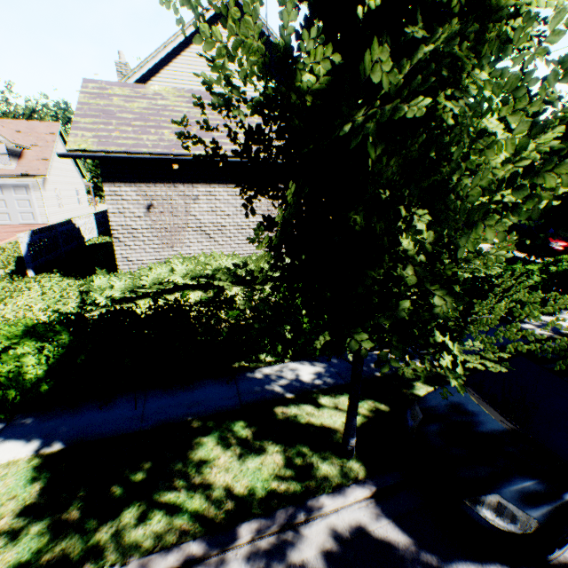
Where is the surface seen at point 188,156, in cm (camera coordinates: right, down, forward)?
(-269, -359, 800)

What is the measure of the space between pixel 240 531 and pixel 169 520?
91cm

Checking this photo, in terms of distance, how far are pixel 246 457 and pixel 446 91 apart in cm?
498

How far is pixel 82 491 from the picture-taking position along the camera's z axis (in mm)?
3877

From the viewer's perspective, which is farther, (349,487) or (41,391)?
(41,391)

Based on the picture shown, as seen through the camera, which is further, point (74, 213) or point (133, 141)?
point (74, 213)

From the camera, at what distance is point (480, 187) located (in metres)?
2.75

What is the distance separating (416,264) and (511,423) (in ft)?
10.8

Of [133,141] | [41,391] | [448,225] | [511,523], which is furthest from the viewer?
[133,141]

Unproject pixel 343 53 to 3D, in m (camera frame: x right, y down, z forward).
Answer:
(0.57, -2.18, 2.69)

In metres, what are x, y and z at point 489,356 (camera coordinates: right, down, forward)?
(2.30, 0.81, 3.19)

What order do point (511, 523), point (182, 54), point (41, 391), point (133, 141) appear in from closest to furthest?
point (511, 523), point (41, 391), point (133, 141), point (182, 54)

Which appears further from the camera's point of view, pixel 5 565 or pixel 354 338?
pixel 5 565

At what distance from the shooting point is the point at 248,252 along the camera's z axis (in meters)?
9.58

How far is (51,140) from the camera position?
22797mm

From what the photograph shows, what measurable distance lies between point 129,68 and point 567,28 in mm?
18423

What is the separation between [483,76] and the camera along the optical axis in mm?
1814

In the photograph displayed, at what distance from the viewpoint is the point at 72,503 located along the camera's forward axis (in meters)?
3.72

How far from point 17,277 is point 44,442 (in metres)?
7.10

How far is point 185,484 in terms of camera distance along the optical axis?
3.98 metres

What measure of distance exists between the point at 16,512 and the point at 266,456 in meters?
3.24

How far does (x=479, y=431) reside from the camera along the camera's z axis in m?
3.66

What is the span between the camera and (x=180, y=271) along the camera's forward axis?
8.27 m
